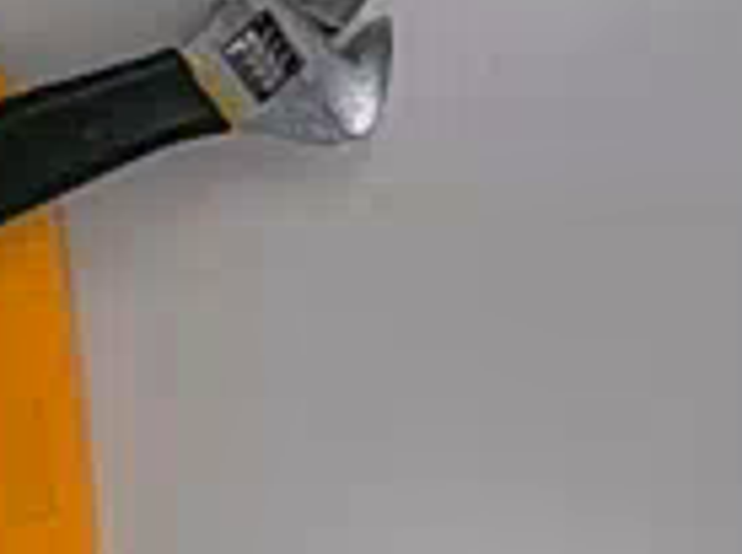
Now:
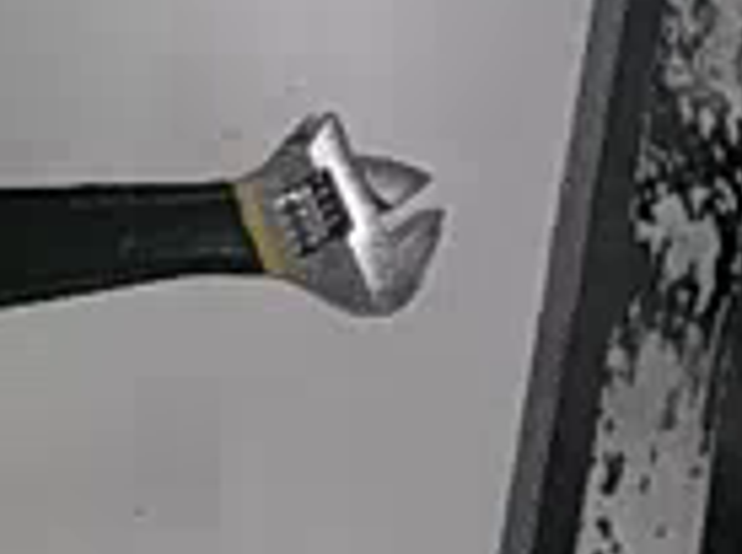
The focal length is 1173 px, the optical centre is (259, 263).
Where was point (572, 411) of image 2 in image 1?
out of view
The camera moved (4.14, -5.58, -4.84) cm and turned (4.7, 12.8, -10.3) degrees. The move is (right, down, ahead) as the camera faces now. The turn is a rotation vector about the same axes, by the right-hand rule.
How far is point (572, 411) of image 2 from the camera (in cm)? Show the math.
Same point in image 1: out of view, so can't triangulate
Estimated depth ~ 187.8 cm
